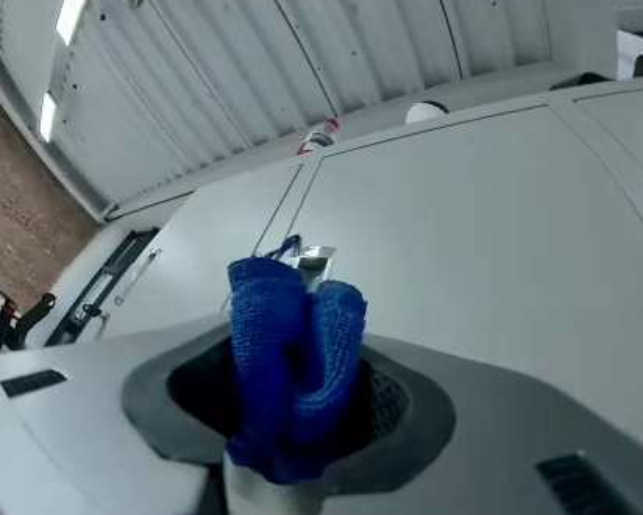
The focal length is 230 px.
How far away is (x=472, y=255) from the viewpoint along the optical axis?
5.15 inches

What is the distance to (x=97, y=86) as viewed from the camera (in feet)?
4.049

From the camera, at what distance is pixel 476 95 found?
31.87 inches

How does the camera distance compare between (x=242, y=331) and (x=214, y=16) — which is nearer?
(x=242, y=331)

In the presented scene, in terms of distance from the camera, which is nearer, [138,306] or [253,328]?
[253,328]

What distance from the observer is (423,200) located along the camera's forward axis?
0.562 feet

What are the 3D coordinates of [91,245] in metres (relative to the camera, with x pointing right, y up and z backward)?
(-3.940, -0.027, -3.035)

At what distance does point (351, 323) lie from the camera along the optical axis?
0.237 ft

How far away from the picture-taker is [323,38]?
867 mm

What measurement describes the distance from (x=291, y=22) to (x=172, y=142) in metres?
1.506

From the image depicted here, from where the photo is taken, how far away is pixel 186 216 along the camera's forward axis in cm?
37.3

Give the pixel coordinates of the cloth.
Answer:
[291, 359]

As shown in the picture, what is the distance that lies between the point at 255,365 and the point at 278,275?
3.0 centimetres

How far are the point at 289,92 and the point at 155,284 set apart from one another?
1.357 metres

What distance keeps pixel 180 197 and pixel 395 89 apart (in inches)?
79.69

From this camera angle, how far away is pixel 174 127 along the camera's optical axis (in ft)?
5.011

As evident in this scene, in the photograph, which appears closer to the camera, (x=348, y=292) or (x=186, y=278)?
(x=348, y=292)

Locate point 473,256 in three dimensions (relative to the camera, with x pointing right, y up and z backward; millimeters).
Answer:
(89, -3, -130)

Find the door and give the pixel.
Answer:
(517, 228)
